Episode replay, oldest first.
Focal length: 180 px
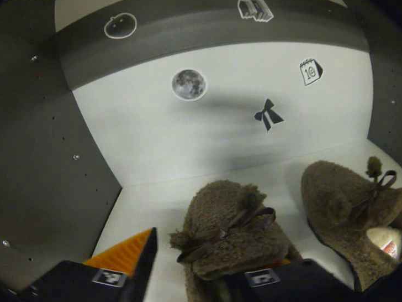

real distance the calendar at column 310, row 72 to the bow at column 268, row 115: 11cm
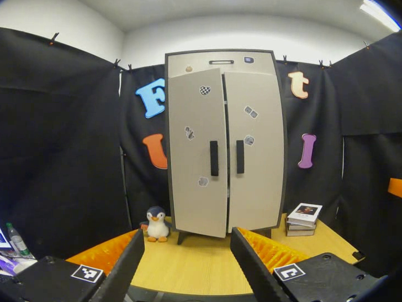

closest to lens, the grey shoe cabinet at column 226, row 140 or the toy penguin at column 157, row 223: the grey shoe cabinet
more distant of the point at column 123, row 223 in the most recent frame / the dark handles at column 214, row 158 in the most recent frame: the point at column 123, row 223 in the most recent frame
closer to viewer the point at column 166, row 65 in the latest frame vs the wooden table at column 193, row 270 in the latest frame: the wooden table at column 193, row 270 in the latest frame
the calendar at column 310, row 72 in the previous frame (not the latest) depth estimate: 20cm
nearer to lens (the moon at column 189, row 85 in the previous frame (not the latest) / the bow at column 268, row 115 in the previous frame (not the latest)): the moon
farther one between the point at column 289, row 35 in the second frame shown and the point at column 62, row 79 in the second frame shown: the point at column 289, row 35 in the second frame shown
